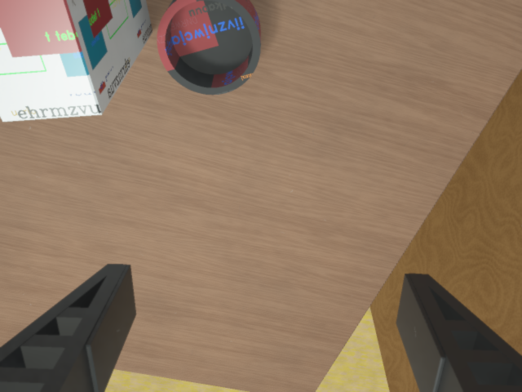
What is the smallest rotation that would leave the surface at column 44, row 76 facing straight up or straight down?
~0 degrees

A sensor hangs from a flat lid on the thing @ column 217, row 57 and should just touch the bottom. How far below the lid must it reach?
~20 mm

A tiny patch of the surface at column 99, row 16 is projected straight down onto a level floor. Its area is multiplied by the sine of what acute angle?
~0 degrees

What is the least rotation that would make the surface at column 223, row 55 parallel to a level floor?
~0 degrees

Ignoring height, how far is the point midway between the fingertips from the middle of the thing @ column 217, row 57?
~32 mm

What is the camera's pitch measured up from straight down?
~36 degrees

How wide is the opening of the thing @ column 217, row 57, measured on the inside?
~48 mm

